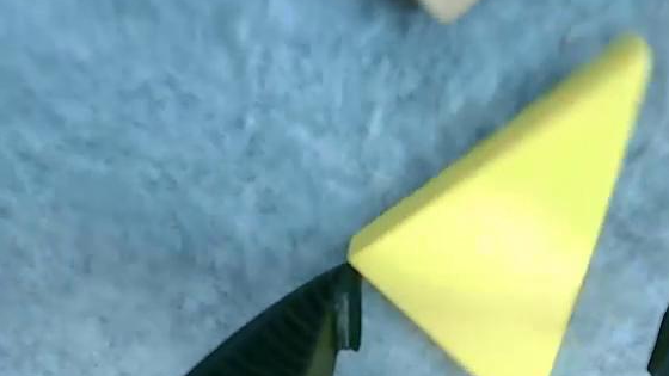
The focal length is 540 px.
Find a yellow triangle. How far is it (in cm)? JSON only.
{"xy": [482, 254], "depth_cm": 10.2}
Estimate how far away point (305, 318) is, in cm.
10.1
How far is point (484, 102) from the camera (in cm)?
9.9
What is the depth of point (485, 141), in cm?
10.2
